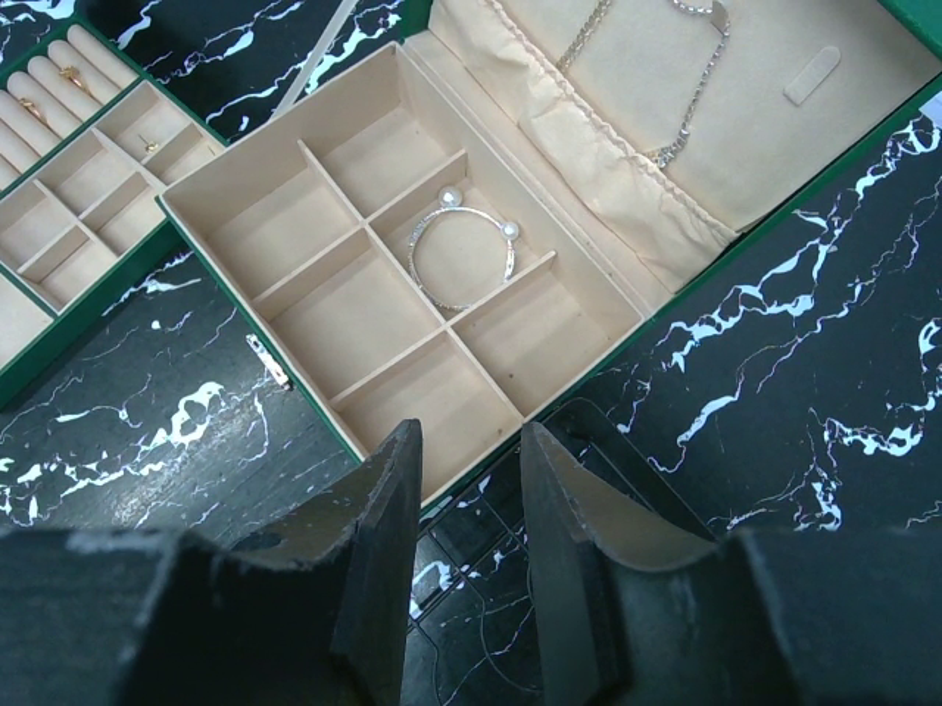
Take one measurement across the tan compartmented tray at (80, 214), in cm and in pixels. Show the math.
Real size ≈ 14.5 cm
Edge pixels: (14, 273), (186, 116)
Size in pixels = √((186 − 14)² + (273 − 116)²) = 233 px
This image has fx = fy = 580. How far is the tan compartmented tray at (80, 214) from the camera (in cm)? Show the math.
Distance = focal length × real size / size in pixels = 580 × 14.5 / 233 = 36.1 cm
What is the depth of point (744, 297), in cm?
38.2
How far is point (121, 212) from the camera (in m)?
0.367
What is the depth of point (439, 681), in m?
0.324
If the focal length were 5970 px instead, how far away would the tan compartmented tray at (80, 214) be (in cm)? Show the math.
Distance = focal length × real size / size in pixels = 5970 × 14.5 / 233 = 371.5 cm
